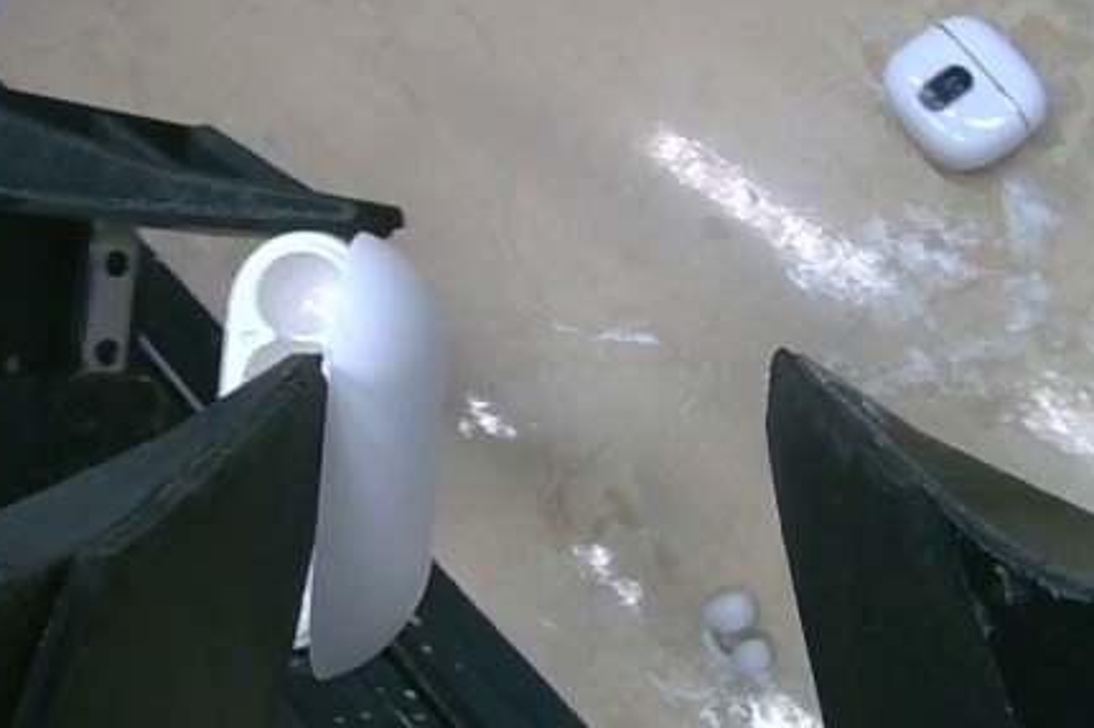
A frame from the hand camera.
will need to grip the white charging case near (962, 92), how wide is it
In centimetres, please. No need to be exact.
I'd estimate 5 centimetres.
